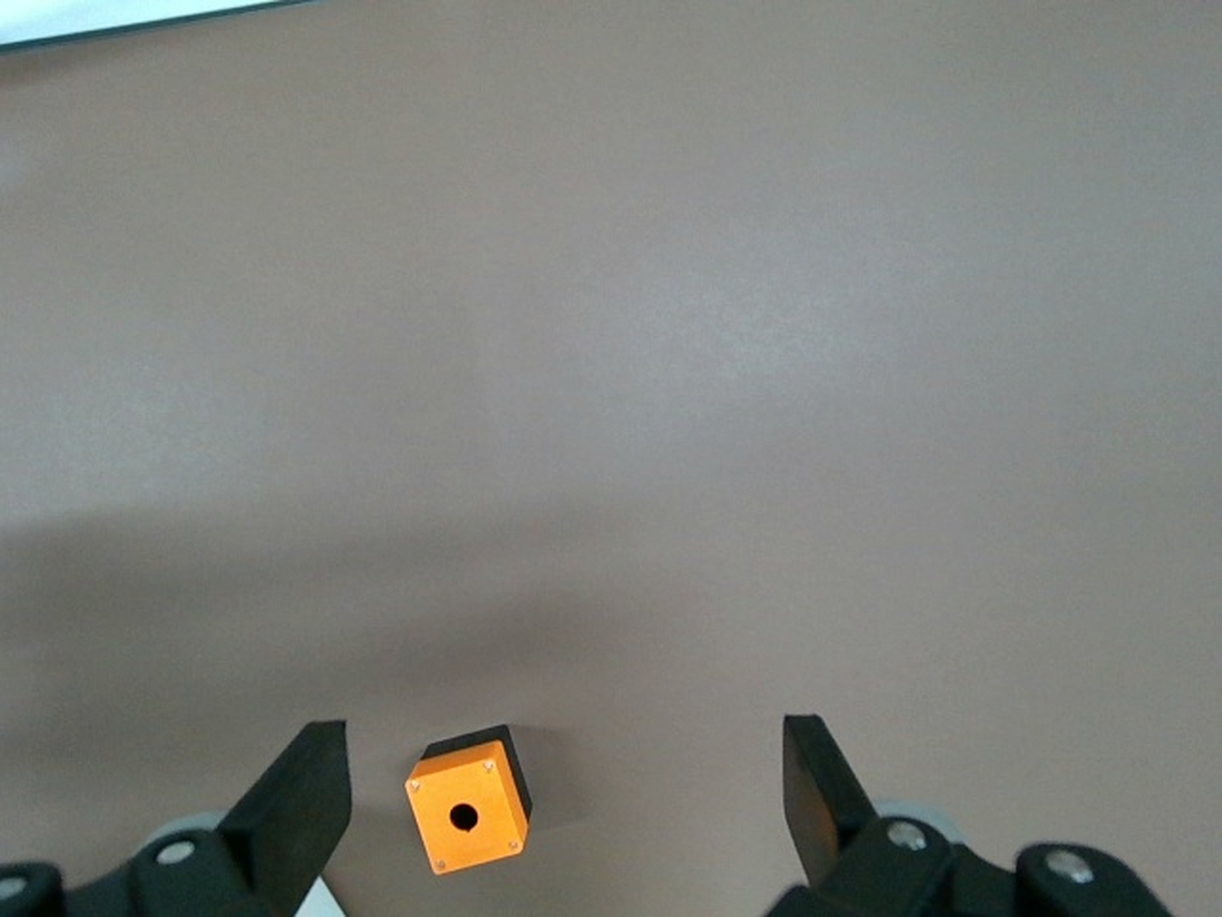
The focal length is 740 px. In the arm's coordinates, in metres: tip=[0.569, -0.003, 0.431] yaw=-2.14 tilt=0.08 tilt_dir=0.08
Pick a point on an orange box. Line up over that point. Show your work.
Orange box: pixel (468, 797)
Going straight down, the gripper lands at: (623, 507)
Offset right in the image ≈ -0.116 m
Offset up in the image ≈ -0.211 m
Image right, in the arm's axes = (cos(yaw), sin(yaw)) = (cos(-2.14), sin(-2.14)) = (-0.539, -0.842)
Image up, in the arm's axes = (-sin(yaw), cos(yaw)) = (0.842, -0.539)
Move = offset right * image right + offset up * image up = -0.116 * (-0.539, -0.842) + (-0.211) * (0.842, -0.539) = (-0.115, 0.211) m
Target = tip + move = (0.569, -0.003) + (-0.115, 0.211) = (0.454, 0.208) m
Distance to move = sqrt((-0.115)^2 + 0.211^2) = 0.240 m
Lined up before moving (within 0.02 m)? 0.240 >= 0.02, so no
